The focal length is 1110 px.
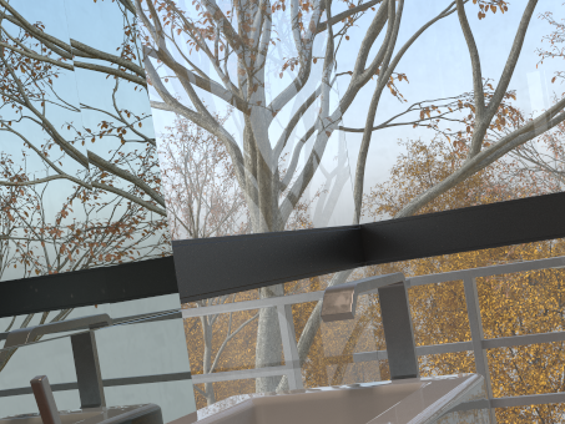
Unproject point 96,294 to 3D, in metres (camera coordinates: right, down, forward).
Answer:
(-0.22, 0.10, 1.30)

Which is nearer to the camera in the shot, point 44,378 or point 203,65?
point 44,378

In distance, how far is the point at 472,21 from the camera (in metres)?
4.70

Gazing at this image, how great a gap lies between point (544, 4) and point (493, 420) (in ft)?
9.73

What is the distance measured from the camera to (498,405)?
686 centimetres

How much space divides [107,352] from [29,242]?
0.71 feet

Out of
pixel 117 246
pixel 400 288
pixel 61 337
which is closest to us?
pixel 61 337

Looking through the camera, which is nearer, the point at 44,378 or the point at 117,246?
the point at 44,378

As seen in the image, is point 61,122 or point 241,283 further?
point 241,283

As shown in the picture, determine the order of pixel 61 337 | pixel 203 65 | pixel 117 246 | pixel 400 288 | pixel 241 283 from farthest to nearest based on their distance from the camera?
pixel 203 65, pixel 241 283, pixel 400 288, pixel 117 246, pixel 61 337

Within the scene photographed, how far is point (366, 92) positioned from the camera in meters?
5.02

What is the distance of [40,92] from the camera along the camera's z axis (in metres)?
1.26

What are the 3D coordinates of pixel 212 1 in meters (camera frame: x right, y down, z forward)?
(-0.74, -2.19, 11.74)

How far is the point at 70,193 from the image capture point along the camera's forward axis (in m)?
1.28

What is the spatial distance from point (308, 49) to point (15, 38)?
13455mm

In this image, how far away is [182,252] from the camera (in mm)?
1626

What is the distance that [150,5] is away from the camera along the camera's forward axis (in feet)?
35.7

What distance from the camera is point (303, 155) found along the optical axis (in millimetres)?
4334

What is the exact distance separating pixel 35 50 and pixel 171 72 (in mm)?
2544

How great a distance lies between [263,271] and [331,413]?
536 millimetres

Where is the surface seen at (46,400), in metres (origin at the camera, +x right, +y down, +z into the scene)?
(-0.17, 0.14, 0.79)

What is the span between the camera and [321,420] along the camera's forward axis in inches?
55.5

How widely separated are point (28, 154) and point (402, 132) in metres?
3.74
